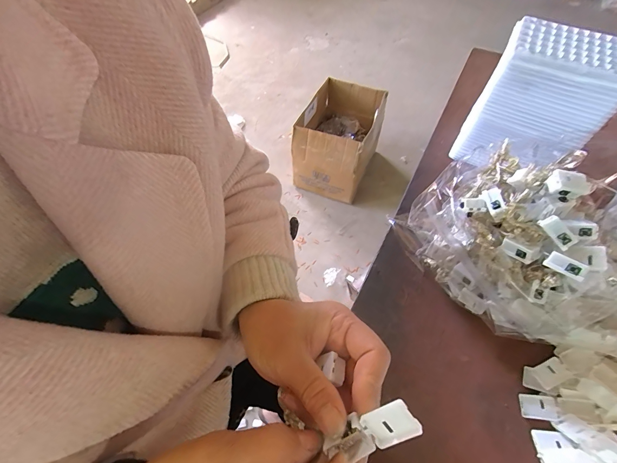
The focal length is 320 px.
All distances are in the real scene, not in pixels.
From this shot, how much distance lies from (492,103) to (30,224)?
47.8 cm

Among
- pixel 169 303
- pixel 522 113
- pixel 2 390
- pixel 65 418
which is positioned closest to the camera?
pixel 2 390

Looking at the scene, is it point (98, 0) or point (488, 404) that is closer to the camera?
point (98, 0)

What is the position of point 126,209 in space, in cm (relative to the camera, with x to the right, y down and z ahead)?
(-11.0, -1.4, 19.2)

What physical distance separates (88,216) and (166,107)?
0.290 ft

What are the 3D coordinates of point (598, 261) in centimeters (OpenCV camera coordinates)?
(22.7, 2.3, 24.8)

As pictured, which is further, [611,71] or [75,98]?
[611,71]

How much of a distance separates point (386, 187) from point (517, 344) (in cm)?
117.1

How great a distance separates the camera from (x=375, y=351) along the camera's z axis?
19.7 cm

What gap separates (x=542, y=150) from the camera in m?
0.40

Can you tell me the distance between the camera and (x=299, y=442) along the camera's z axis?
17.2cm

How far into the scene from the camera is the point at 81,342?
173mm

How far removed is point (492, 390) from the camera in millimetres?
309

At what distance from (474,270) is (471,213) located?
0.06m

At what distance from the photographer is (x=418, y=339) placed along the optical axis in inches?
13.46

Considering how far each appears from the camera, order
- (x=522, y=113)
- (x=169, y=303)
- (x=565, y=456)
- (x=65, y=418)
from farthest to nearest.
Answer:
(x=522, y=113)
(x=565, y=456)
(x=169, y=303)
(x=65, y=418)

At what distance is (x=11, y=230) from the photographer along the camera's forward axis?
0.16 meters

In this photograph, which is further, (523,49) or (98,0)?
(523,49)

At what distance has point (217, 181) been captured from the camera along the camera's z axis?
251mm

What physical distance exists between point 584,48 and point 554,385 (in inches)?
14.39

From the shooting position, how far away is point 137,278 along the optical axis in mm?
202

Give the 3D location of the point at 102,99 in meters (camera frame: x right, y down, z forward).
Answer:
(-0.127, -0.082, 0.196)
